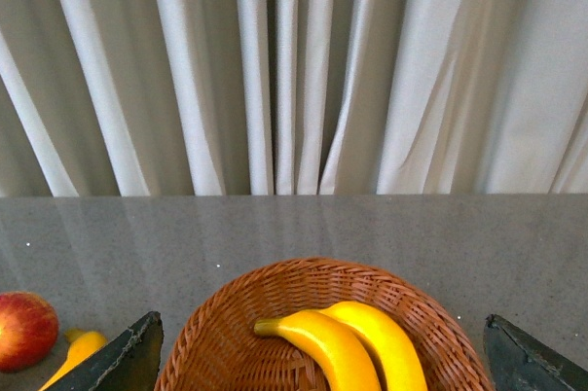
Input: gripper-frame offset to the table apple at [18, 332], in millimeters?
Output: left: 259 millimeters; down: 182 millimeters; forward: 185 millimeters
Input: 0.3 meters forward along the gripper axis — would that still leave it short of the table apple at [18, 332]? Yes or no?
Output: no
